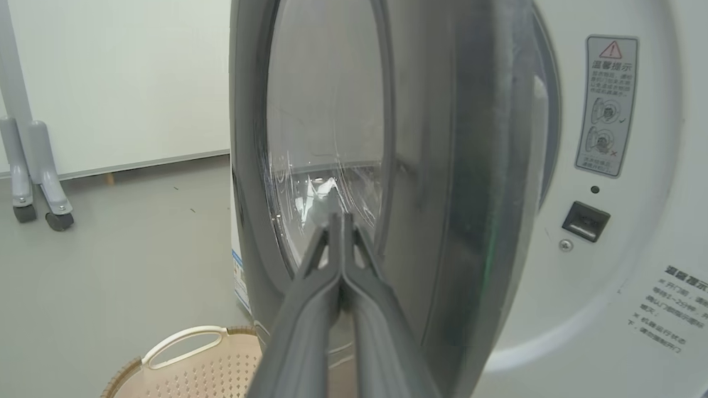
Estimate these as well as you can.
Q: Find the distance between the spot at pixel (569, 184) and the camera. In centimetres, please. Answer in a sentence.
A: The spot at pixel (569, 184) appears at a camera distance of 24.7 centimeters.
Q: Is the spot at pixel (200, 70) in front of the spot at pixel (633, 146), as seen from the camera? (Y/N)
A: N
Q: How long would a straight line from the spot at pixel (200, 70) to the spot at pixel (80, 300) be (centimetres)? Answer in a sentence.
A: Taking depth into account, the spot at pixel (200, 70) and the spot at pixel (80, 300) are 77.3 centimeters apart.
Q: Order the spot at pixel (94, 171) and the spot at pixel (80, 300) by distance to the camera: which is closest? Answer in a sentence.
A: Of the spot at pixel (94, 171) and the spot at pixel (80, 300), the one in front from the camera's view is the spot at pixel (80, 300).
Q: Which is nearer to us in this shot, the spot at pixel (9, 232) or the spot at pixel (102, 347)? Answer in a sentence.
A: Of the two, the spot at pixel (9, 232) and the spot at pixel (102, 347), the one nearest the camera is the spot at pixel (102, 347).
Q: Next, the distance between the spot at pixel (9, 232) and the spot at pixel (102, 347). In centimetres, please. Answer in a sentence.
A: Taking depth into account, the spot at pixel (9, 232) and the spot at pixel (102, 347) are 60.2 centimeters apart.
